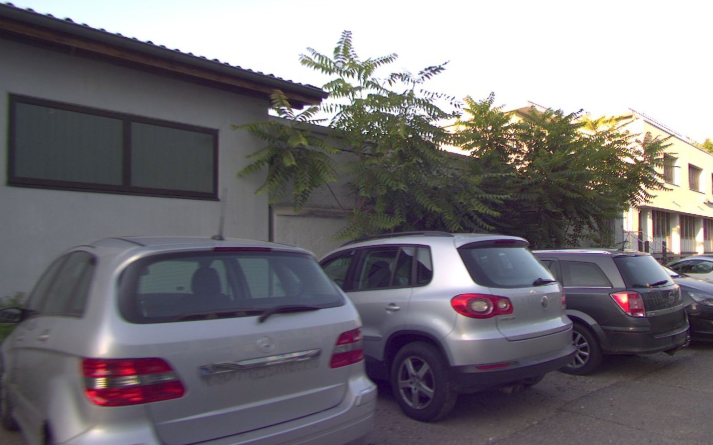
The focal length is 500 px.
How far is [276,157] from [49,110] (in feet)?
9.45

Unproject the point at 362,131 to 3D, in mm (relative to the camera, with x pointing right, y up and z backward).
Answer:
(109, 1449, -8326)

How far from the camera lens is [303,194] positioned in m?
8.59

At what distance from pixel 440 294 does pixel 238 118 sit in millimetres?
4754

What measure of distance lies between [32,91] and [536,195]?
822 centimetres

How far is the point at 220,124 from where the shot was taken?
750 cm

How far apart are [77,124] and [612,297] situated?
6716 millimetres

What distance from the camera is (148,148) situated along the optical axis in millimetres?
6778

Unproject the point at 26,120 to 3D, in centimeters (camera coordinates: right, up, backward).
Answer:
(-381, 113, -601)

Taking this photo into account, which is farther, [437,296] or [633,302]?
[633,302]

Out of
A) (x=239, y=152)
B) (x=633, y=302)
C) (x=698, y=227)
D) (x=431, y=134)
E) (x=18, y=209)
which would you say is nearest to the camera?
(x=633, y=302)

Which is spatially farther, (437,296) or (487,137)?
(487,137)

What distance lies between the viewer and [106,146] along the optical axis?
21.4ft

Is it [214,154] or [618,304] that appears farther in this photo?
[214,154]

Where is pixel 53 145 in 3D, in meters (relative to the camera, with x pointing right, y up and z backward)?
(-3.59, 0.88, -6.15)

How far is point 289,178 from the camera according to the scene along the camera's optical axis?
27.7ft

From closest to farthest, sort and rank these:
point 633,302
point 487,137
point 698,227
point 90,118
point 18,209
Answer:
point 633,302 → point 18,209 → point 90,118 → point 487,137 → point 698,227

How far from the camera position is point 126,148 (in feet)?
21.9

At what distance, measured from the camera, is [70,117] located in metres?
6.31

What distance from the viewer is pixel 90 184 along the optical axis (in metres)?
6.39

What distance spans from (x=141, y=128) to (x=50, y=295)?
3.01 m

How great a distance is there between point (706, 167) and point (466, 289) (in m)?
40.7

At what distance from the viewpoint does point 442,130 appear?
813 cm
